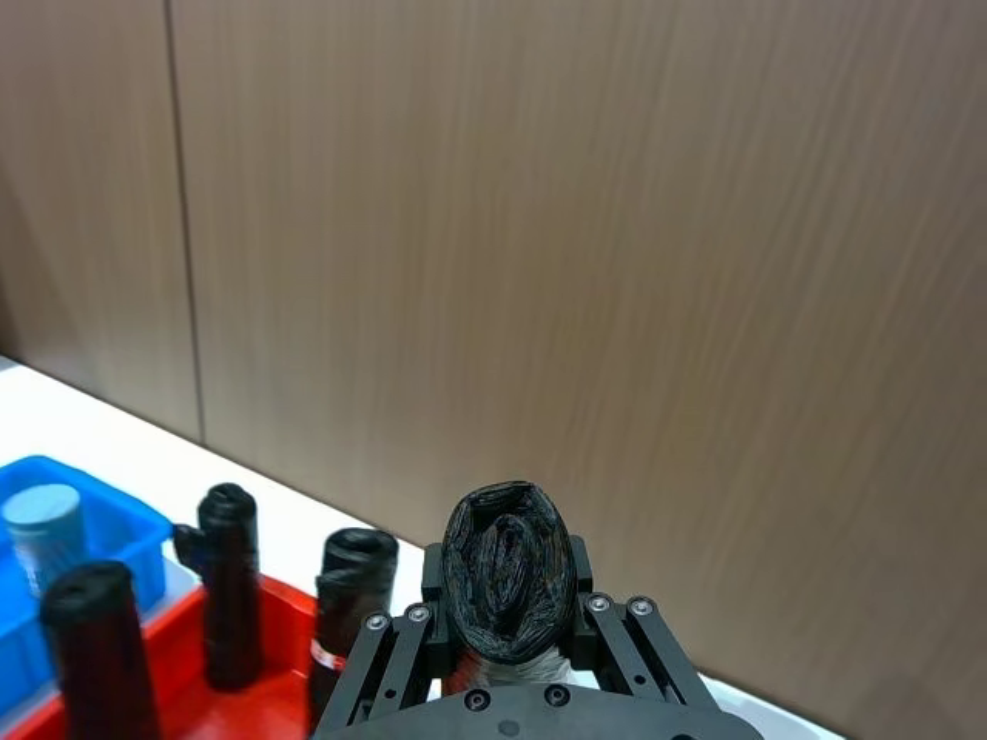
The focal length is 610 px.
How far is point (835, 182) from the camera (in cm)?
34.3
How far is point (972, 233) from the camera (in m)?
0.322
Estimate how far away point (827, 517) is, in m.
0.419
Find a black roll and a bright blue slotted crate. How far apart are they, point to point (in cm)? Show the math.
Black roll: at (509, 569), depth ≈ 14.0 cm
Bright blue slotted crate: at (125, 531), depth ≈ 50.6 cm
Gap across the image ≈ 32.4 cm
Depth gap = 50.6 - 14.0 = 36.6 cm
Distance = √(gap across the image² + depth gap²) = √(32.4² + 36.6²) = 48.9 cm
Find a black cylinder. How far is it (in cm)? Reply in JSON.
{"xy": [90, 623], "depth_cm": 30.3}
